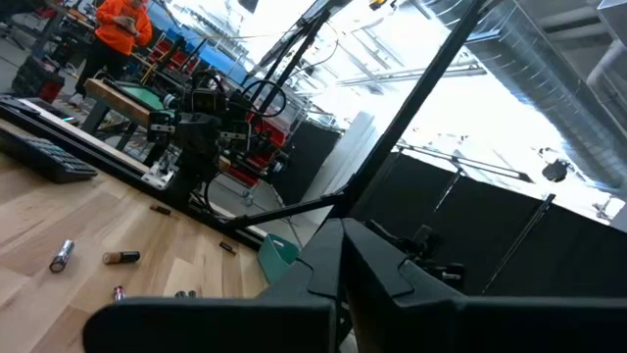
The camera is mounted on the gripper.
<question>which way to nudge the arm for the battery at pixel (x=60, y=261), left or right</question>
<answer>Pretty sure it's left.</answer>
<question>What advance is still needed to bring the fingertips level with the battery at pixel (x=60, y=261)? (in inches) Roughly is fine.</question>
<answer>Roughly 8 inches ahead of the tips.</answer>
